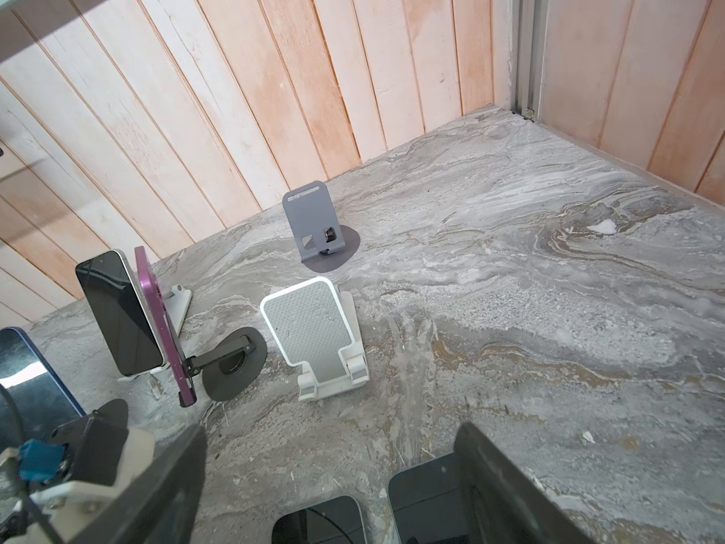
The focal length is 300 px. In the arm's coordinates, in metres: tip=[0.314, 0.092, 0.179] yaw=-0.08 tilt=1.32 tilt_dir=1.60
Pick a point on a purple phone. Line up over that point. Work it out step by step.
Purple phone: pixel (146, 276)
Going straight down, the gripper lands at: (423, 531)
Gap right in the image ≈ -0.157 m
Gap up in the image ≈ 0.140 m
Image right, in the arm's axes = (cos(yaw), sin(yaw)) = (cos(-0.08), sin(-0.08)) = (0.997, -0.080)
Image up, in the arm's axes = (-sin(yaw), cos(yaw)) = (0.080, 0.997)
Move = gap right × image right + gap up × image up = -0.157 × (0.997, -0.080) + 0.140 × (0.080, 0.997) = (-0.145, 0.152) m
Goal = tip + move = (0.314, 0.092) + (-0.145, 0.152) = (0.169, 0.244) m
Distance to move = √((-0.145)² + 0.152²) = 0.210 m
Lined up to begin with (within 0.02 m)? 0.210 ≥ 0.02, so no
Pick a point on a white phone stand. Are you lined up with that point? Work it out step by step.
White phone stand: pixel (312, 322)
Going straight down, the gripper lands at: (423, 531)
Gap right in the image ≈ -0.052 m
Gap up in the image ≈ 0.127 m
Image right, in the arm's axes = (cos(yaw), sin(yaw)) = (cos(-0.08), sin(-0.08)) = (0.997, -0.080)
Image up, in the arm's axes = (-sin(yaw), cos(yaw)) = (0.080, 0.997)
Move = gap right × image right + gap up × image up = -0.052 × (0.997, -0.080) + 0.127 × (0.080, 0.997) = (-0.042, 0.131) m
Goal = tip + move = (0.314, 0.092) + (-0.042, 0.131) = (0.272, 0.223) m
Distance to move = √((-0.042)² + 0.131²) = 0.138 m
Lined up (within 0.02 m)? 0.138 ≥ 0.02, so no
